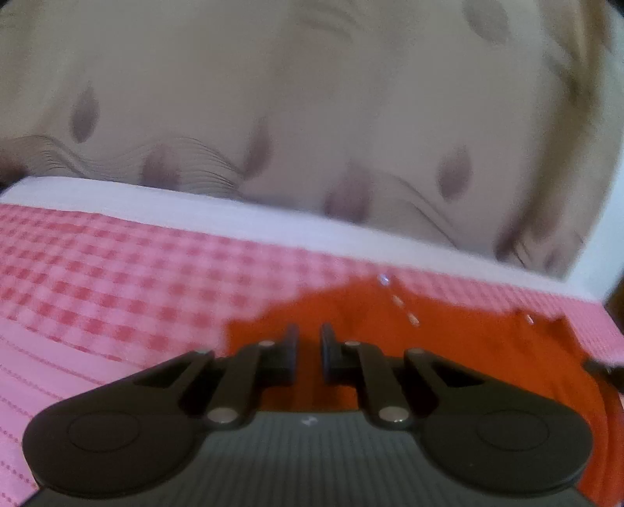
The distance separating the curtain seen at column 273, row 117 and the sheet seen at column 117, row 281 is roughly 23.5 centimeters.
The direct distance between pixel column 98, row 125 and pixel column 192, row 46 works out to 16.3 centimeters.
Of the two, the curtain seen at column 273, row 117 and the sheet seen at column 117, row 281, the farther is the curtain.
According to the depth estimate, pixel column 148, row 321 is 19.3 centimeters from the camera.
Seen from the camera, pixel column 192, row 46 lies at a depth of 22.8 centimeters.
